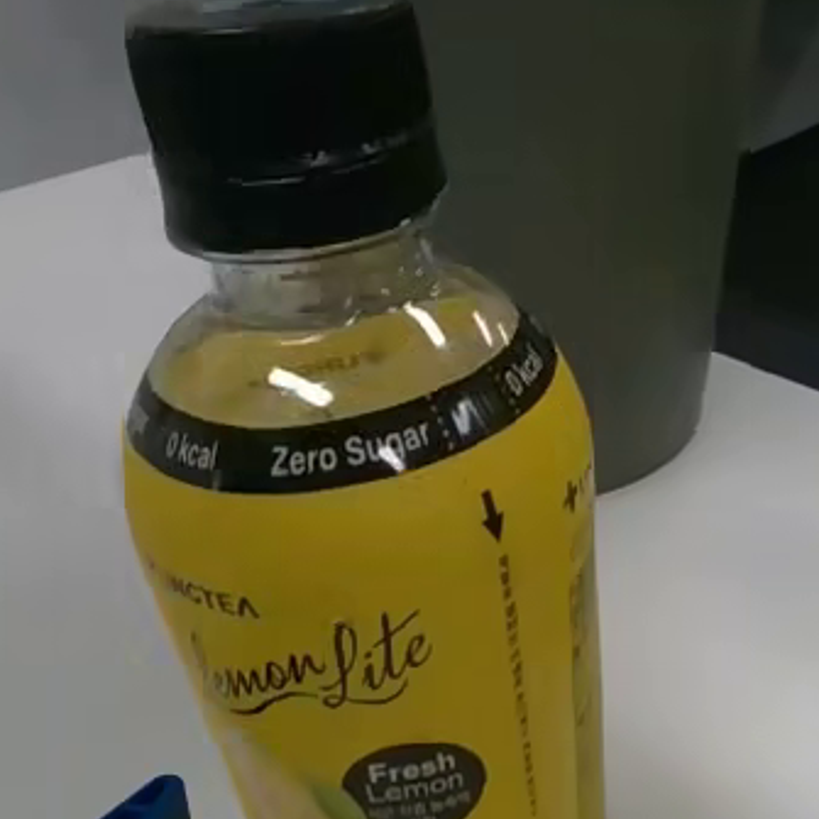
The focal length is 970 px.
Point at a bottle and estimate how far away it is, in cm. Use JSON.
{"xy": [372, 705], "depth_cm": 12.1}
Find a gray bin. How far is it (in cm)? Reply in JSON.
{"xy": [529, 94], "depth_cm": 27.0}
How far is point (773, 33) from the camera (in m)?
2.752
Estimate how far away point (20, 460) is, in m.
0.424
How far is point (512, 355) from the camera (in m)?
0.120
